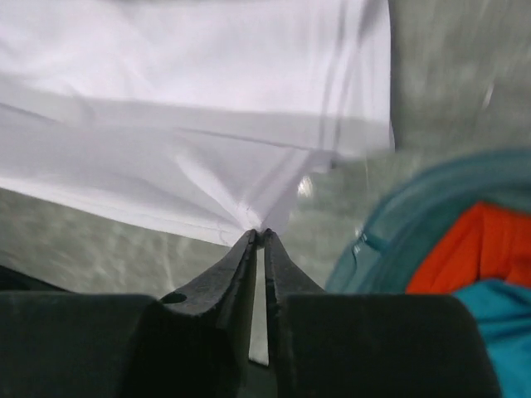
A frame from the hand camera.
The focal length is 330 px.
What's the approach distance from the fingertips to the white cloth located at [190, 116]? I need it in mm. 150 mm.
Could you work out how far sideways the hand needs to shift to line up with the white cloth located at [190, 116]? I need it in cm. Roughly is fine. Left by 7 cm.
